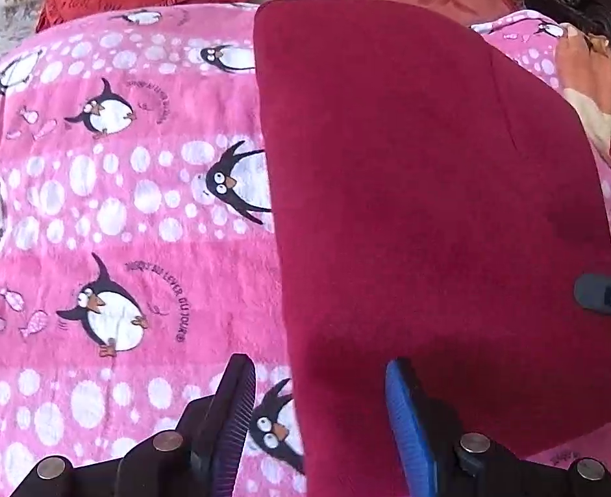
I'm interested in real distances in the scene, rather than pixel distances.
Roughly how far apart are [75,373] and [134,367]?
33 mm

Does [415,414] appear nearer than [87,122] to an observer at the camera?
Yes

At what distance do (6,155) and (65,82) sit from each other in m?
0.07

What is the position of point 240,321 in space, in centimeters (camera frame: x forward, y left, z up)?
(20.1, 3.3, -3.7)

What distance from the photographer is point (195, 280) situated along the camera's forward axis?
8.23 inches

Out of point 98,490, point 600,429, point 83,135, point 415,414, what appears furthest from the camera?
point 83,135

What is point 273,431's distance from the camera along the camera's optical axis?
6.63 inches

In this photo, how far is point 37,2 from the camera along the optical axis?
58.5cm

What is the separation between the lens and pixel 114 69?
0.833 ft

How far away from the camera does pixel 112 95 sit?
242 millimetres

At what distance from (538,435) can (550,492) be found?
0.344 feet

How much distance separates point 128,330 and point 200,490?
14.5cm

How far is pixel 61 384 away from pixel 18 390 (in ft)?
0.09

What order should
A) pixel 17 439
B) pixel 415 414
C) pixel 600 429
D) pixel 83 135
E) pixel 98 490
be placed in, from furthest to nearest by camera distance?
1. pixel 83 135
2. pixel 600 429
3. pixel 17 439
4. pixel 415 414
5. pixel 98 490

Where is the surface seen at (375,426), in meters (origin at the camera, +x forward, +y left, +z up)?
(0.142, -0.027, -0.069)

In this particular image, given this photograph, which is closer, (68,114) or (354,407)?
(354,407)

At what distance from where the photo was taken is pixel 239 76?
27.1 centimetres

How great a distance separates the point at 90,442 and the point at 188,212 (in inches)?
5.34

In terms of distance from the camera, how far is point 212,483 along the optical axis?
0.224 feet

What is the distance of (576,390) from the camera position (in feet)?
0.49

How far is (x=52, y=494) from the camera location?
0.180 feet

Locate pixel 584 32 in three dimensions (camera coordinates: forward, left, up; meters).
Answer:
(0.830, -0.801, 0.650)
